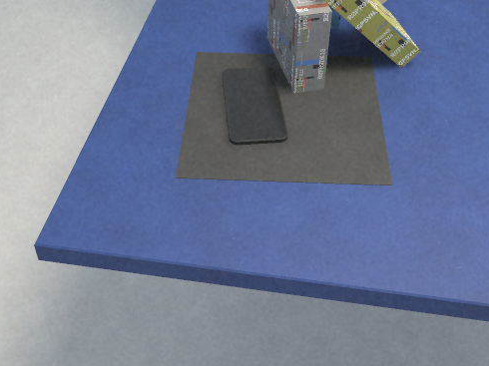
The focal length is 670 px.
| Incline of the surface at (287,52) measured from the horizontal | 90 degrees |
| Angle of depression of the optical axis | 46 degrees |
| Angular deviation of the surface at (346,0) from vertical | 0 degrees |
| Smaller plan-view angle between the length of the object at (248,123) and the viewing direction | 6 degrees |
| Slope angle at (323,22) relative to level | 90 degrees |
